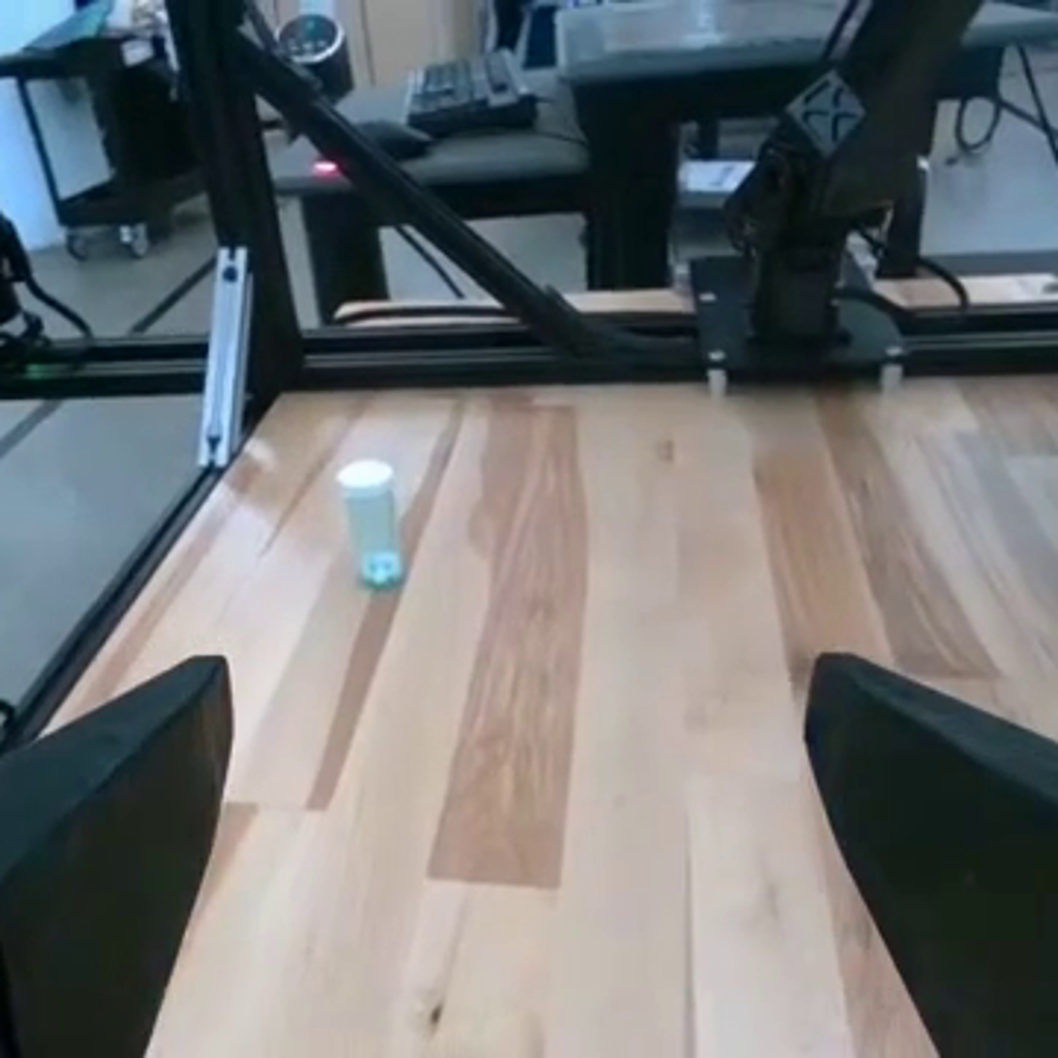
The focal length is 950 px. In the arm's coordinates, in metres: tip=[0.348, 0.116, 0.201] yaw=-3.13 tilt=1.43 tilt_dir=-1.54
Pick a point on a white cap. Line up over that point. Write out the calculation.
White cap: pixel (368, 474)
Spot straight below the gripper: below the picture
Gap right in the picture: about -0.061 m
Gap up in the picture: about 0.329 m
Picture right, in the arm's axes = (cos(yaw), sin(yaw)) = (cos(-3.13), sin(-3.13)) = (-1.000, -0.012)
Picture up, in the arm's axes = (-sin(yaw), cos(yaw)) = (0.012, -1.000)
Move = gap right * picture right + gap up * picture up = -0.061 * (-1.000, -0.012) + 0.329 * (0.012, -1.000) = (0.065, -0.328) m
Target = tip + move = (0.348, 0.116) + (0.065, -0.328) = (0.413, -0.212) m
Length of the move = sqrt(0.065^2 + (-0.328)^2) = 0.334 m
Lined up before moving (within 0.02 m)? 0.334 >= 0.02, so no
